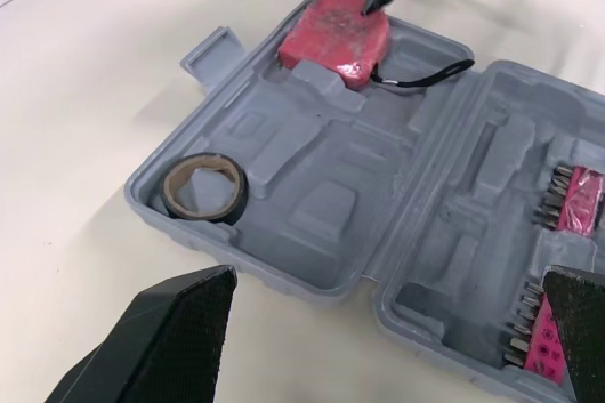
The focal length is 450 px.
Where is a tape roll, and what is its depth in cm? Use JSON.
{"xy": [220, 163], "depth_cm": 23.1}
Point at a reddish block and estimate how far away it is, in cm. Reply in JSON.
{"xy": [332, 35], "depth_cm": 27.6}
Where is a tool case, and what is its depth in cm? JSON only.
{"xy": [411, 190], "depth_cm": 22.8}
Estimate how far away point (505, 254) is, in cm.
22.2
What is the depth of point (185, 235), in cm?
20.4
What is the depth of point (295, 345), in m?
0.20
